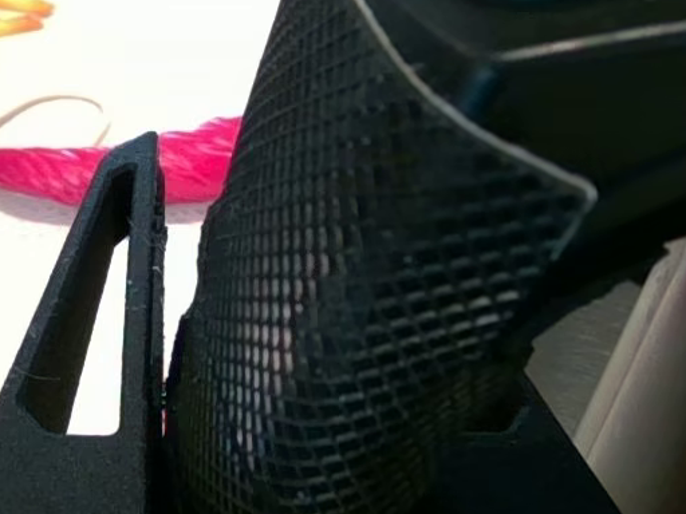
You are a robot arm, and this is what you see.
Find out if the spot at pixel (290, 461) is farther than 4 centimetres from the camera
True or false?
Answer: True
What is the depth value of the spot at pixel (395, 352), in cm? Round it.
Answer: Around 6 centimetres.
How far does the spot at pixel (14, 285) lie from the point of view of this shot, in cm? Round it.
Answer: Roughly 30 centimetres from the viewpoint.
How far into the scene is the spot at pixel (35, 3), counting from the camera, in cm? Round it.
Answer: Looks like 45 centimetres.
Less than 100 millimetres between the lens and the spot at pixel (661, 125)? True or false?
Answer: True
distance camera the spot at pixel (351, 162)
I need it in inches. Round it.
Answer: Roughly 2 inches.
